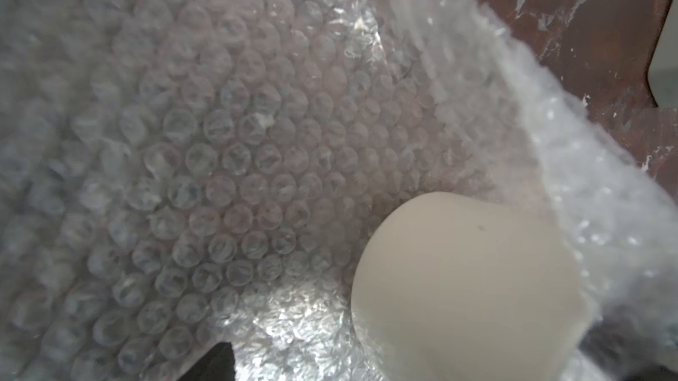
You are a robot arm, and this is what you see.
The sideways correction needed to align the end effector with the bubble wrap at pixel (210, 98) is 5 cm left.
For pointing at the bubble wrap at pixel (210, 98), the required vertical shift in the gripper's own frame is up.
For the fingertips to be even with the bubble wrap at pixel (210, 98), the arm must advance 3 cm.
